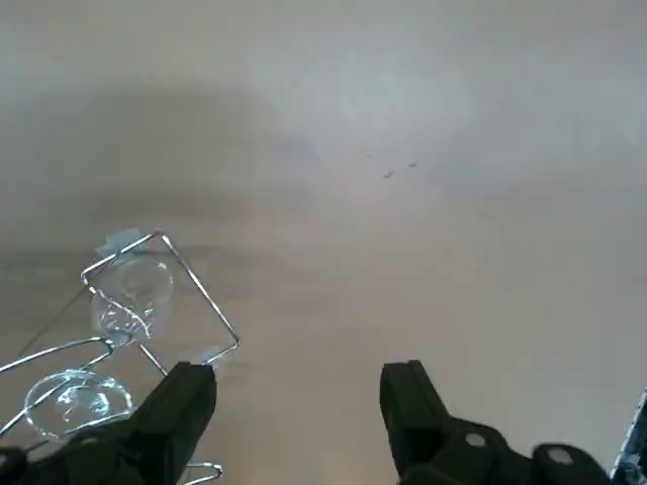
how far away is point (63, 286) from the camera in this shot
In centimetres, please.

around 49.2 centimetres

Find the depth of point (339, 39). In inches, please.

around 17.8 inches

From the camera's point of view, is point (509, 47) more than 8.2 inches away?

yep

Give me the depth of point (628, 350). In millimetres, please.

around 713 millimetres

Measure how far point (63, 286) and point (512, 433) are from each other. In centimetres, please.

around 79.1 centimetres

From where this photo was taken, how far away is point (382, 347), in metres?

around 0.613 metres

